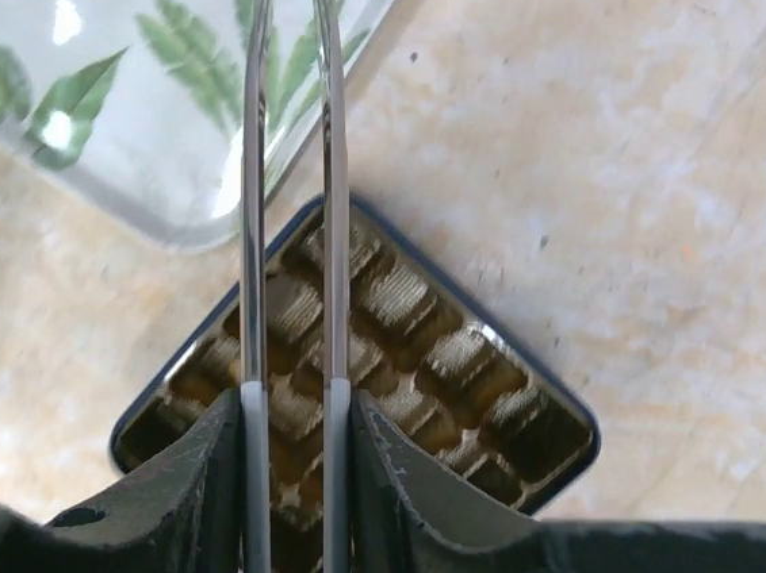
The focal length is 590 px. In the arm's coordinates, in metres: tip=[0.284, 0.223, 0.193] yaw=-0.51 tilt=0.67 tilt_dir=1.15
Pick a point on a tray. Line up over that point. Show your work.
Tray: pixel (94, 76)
Spot straight below the gripper: (329, 291)
Gap right in the image ≈ -0.122 m
Gap up in the image ≈ 0.112 m
Image right, in the arm's axes = (cos(yaw), sin(yaw)) = (cos(-0.51), sin(-0.51)) = (0.873, -0.488)
Image up, in the arm's axes = (-sin(yaw), cos(yaw)) = (0.488, 0.873)
Move = gap right × image right + gap up × image up = -0.122 × (0.873, -0.488) + 0.112 × (0.488, 0.873) = (-0.052, 0.157) m
New position = tip + move = (0.284, 0.223) + (-0.052, 0.157) = (0.232, 0.380) m
Distance to move = √((-0.052)² + 0.157²) = 0.165 m
Lined up already (within 0.02 m)? 0.165 ≥ 0.02, so no
